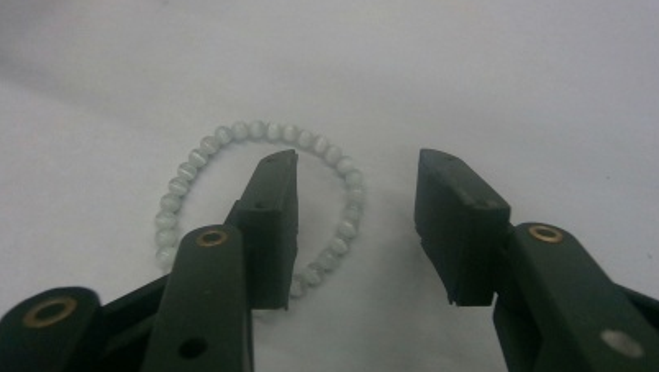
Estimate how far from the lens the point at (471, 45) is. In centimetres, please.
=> roughly 14.8 centimeters
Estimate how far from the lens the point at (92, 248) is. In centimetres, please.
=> roughly 10.8 centimeters
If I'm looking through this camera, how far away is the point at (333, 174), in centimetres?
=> roughly 12.1 centimeters
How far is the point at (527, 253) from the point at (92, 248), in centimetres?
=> roughly 11.7 centimeters
